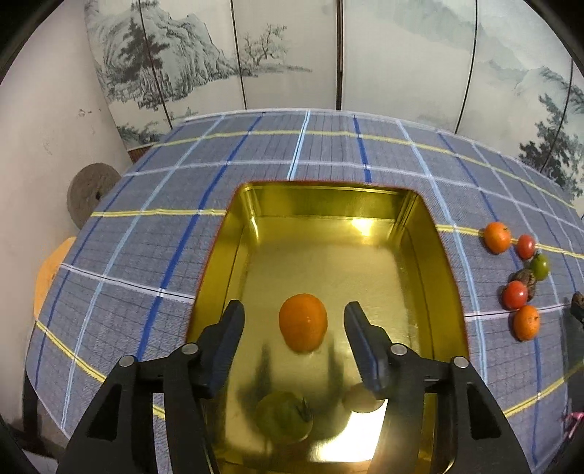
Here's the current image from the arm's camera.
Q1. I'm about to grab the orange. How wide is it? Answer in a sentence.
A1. That'd be about 3.3 cm.

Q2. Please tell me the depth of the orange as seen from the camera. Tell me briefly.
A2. Looks like 13.9 cm.

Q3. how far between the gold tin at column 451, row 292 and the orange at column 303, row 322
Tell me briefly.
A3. roughly 10.8 cm

